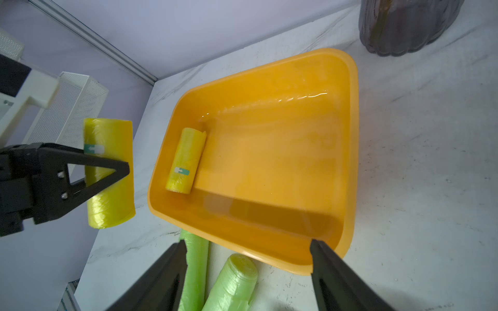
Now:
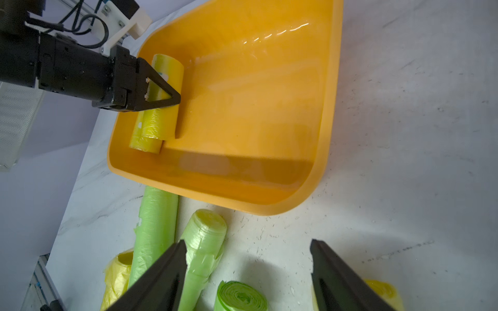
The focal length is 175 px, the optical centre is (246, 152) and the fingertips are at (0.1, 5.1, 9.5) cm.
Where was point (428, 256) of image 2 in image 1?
out of view
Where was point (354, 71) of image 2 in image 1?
[368, 137]
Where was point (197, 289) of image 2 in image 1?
out of view
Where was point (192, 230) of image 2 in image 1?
[228, 276]
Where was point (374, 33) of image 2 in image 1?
[384, 106]
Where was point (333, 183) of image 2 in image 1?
[356, 239]
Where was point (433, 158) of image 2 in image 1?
[446, 225]
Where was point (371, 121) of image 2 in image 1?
[387, 184]
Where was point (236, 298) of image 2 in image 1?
out of view
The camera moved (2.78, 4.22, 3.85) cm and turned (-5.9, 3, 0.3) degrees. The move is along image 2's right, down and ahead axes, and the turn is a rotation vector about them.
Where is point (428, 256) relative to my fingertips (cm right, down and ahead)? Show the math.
Same point in image 1: out of view, so can't triangulate
Depth ≈ 13.6 cm
Right of the camera ≈ 14.3 cm
Down from the camera ≈ 7.6 cm
Offset = (right, down, depth) − fingertips = (14.3, 7.6, 13.6) − (0.1, 5.1, 9.5) = (14.2, 2.5, 4.1) cm
Would closing now pinch that exact spot? no
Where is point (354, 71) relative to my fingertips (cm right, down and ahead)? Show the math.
Same point in image 1: (368, 137)
Lens distortion: small, but non-square pixels can throw off triangulation
Depth ≈ 19.7 cm
Right of the camera ≈ 12.2 cm
Down from the camera ≈ -8.5 cm
Offset = (right, down, depth) − fingertips = (12.2, -8.5, 19.7) − (0.1, 5.1, 9.5) = (12.1, -13.6, 10.2) cm
Would closing now pinch that exact spot? no
